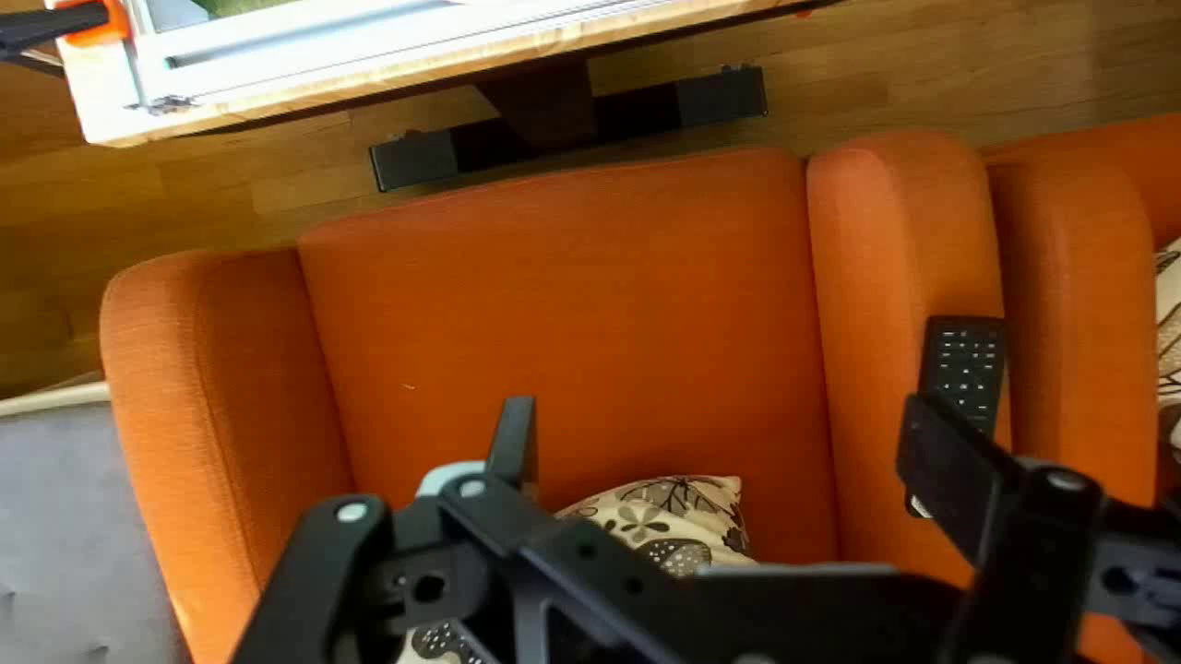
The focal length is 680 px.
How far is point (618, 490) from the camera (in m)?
0.724
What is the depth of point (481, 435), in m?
0.756
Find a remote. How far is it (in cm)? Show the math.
Location: (961, 374)
Endpoints: (921, 367), (1002, 379)
Apparent size = sqrt((1002 - 921)^2 + (379 - 367)^2) = 82 px
True size ≈ 5.9 cm
Distance from the camera = focal length * true size / apparent size = 680 * 5.9 / 82 = 48.9 cm
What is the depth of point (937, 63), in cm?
110.3
